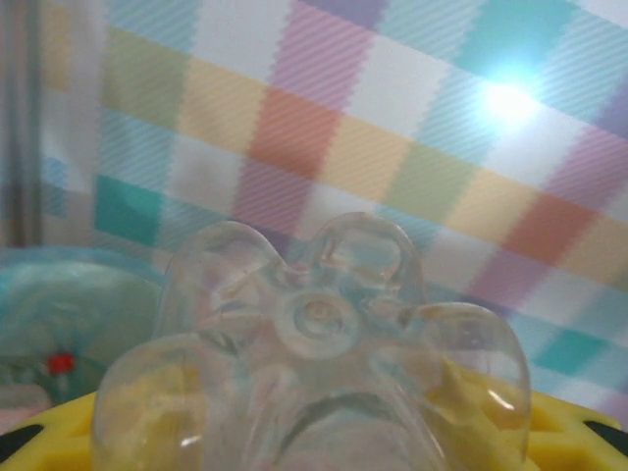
Operator: Tell me: the surface at [627, 257] or the surface at [575, 134], which is nearer the camera?
Robot: surface at [575, 134]
Operator: Report the point-to-point distance between the surface at [568, 26] and the surface at [601, 256]. (Unit: inches) Roughly is fine. Just the number.
Robot: 12
Operator: I'd like the distance from the camera to the surface at [568, 26]. (Unit: inches) Roughly is fine. Just the number.
Robot: 15
Operator: Please report the distance between the lens and the surface at [601, 289]. (Unit: inches) Roughly is fine. Just the number.
Robot: 21
Operator: Ranking the surface at [601, 256] and the surface at [560, 136] by distance from the camera, which comes out farther?
Robot: surface at [601, 256]
Operator: Along the viewing direction, how far away is the surface at [270, 31]? (Unit: inches) Roughly is fine. Just the number.
Robot: 15
